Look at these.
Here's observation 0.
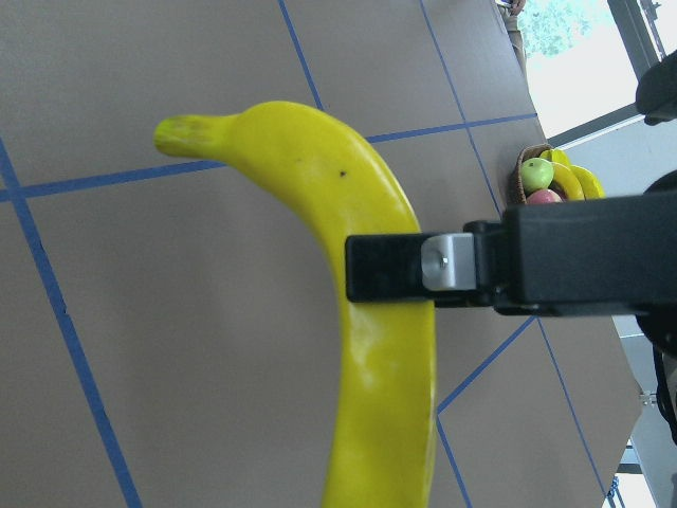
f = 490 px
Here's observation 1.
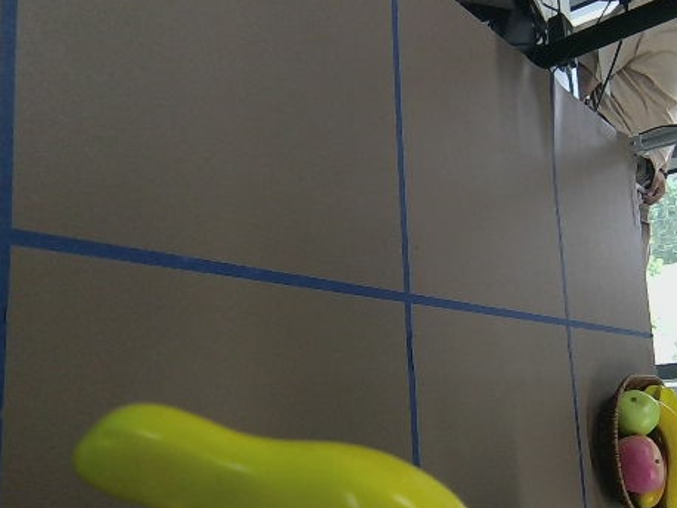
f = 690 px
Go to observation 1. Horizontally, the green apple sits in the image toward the right.
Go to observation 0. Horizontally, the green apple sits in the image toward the right.
